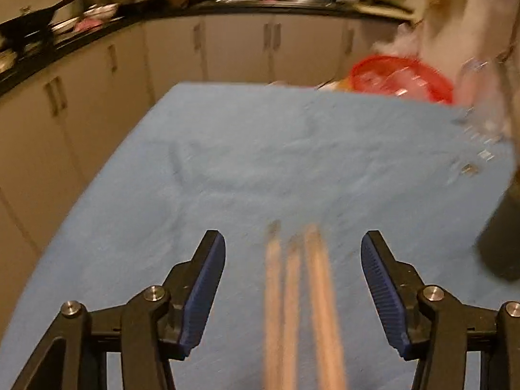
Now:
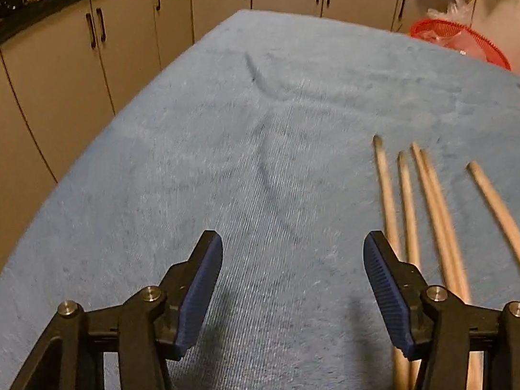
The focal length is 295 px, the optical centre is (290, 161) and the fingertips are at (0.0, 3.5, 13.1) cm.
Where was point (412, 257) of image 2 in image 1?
[288, 337]
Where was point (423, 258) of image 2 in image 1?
[302, 336]
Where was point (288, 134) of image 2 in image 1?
[195, 231]
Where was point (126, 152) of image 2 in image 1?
[75, 253]
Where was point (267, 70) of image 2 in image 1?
[188, 160]
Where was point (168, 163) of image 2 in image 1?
[105, 261]
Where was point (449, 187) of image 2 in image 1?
[340, 265]
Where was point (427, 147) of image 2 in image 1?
[323, 227]
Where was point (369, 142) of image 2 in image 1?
[267, 229]
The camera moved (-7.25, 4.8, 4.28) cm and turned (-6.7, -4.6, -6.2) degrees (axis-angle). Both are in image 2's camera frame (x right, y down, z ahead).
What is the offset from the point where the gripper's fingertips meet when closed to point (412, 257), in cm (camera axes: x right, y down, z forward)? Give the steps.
Match in image 1: (288, 337)
Lens distortion: too large to triangulate
Estimated depth ≈ 16.3 cm
Right of the camera ≈ 7.5 cm
Down from the camera ≈ 5.9 cm
Offset = (right, down, depth) − fingertips = (7.5, 5.9, 16.3) − (0.0, 3.5, 13.1) = (7.5, 2.4, 3.2) cm
Is that point where the fingertips would close? no
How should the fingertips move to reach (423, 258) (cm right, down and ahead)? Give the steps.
Match in image 1: (302, 336)
Lens distortion: too large to triangulate
Estimated depth ≈ 16.7 cm
Right of the camera ≈ 8.5 cm
Down from the camera ≈ 6.2 cm
Offset = (right, down, depth) − fingertips = (8.5, 6.2, 16.7) − (0.0, 3.5, 13.1) = (8.5, 2.7, 3.6) cm
Is that point where the fingertips would close? no
